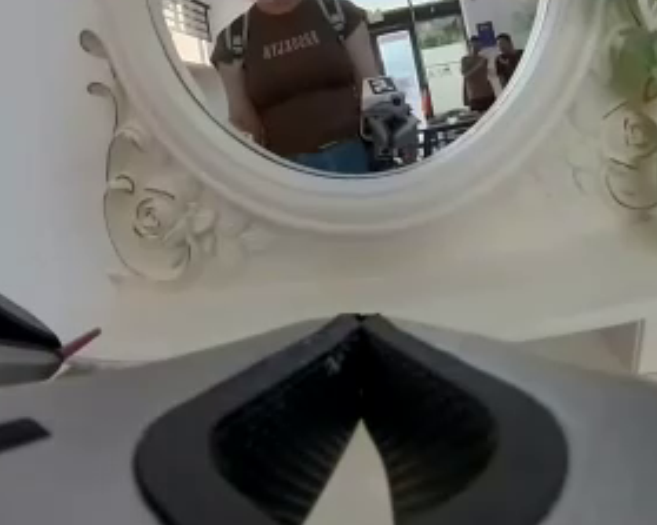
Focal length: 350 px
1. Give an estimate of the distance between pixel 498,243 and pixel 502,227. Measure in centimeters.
1.8 cm
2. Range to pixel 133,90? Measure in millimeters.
321 mm
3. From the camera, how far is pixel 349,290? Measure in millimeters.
364 mm
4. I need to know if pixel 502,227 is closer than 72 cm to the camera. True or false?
true
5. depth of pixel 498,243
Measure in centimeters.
33.3 cm
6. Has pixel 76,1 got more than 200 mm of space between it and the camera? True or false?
true
